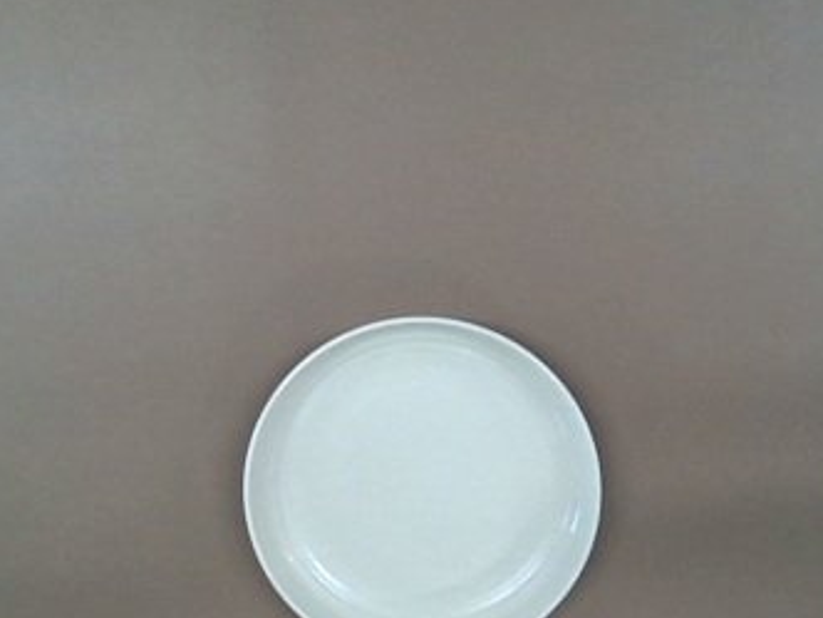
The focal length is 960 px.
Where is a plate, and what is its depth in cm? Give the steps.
Pixel: (420, 460)
Edges: (244, 490), (598, 490)
Size in the image = 598 − 244 = 354 px
Physical size ≈ 19.7 cm
Depth = focal length × physical size / size in the image = 960 × 19.7 / 354 = 53.4 cm
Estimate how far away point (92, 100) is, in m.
0.530
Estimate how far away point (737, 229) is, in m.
0.527
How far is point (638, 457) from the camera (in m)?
0.547
